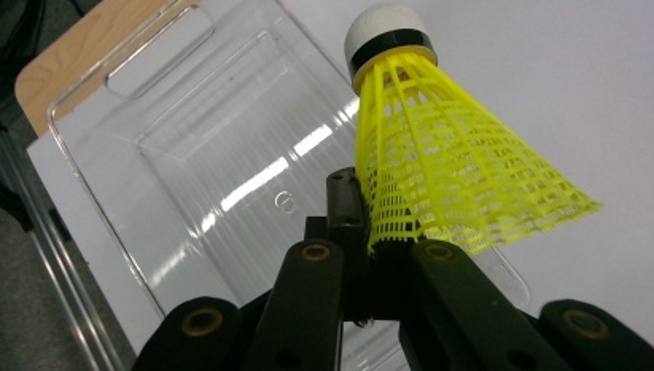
- pixel (137, 339) z distance from camera: 11 inches
- depth offset pixel (144, 316) relative to pixel (618, 268): 2 inches
- pixel (105, 161) z-depth: 11 inches
- more remote of pixel (172, 145) and pixel (27, 292): pixel (27, 292)
- depth of pixel (209, 136): 11 inches
- estimated 3D distance, pixel (137, 339) to pixel (105, 161): 6 inches
